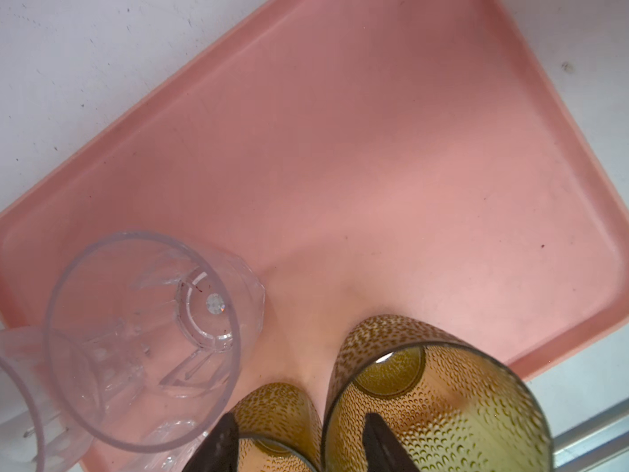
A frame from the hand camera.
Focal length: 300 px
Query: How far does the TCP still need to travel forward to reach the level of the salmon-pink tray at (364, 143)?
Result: 14 cm.
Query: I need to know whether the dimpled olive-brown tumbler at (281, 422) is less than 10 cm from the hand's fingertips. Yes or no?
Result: Yes.
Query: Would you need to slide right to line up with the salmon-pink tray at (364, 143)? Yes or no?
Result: Yes.
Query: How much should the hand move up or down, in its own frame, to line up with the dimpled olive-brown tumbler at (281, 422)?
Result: Down: 4 cm.
